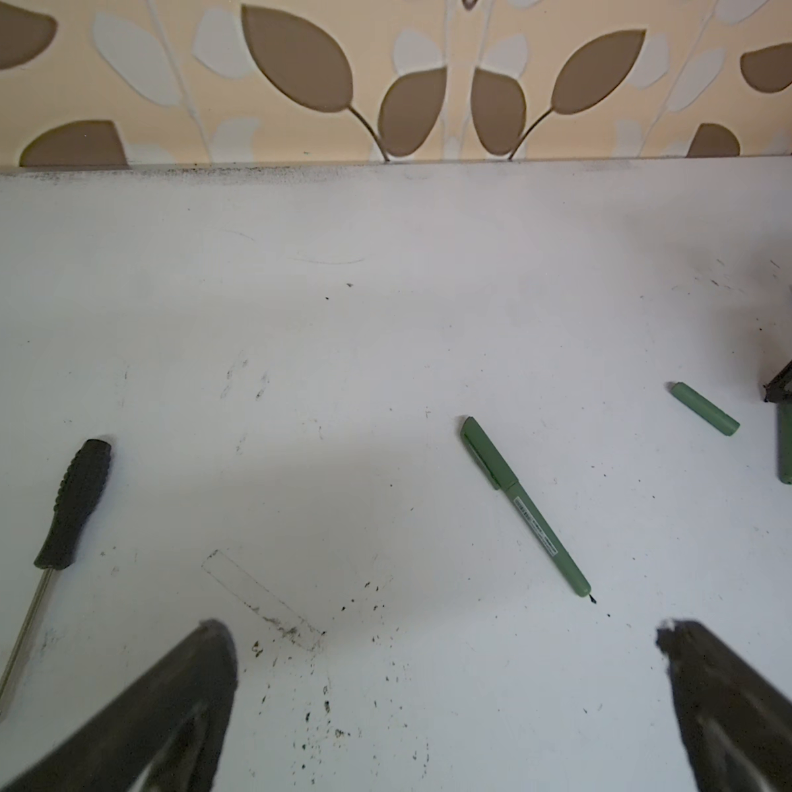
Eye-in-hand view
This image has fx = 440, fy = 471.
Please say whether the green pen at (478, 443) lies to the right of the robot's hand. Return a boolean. True
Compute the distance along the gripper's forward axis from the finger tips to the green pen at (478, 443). 21.5 cm
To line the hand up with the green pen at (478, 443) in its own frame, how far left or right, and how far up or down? 2.2 cm right, 8.9 cm down
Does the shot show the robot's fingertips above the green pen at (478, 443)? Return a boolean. False
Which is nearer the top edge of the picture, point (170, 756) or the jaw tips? The jaw tips
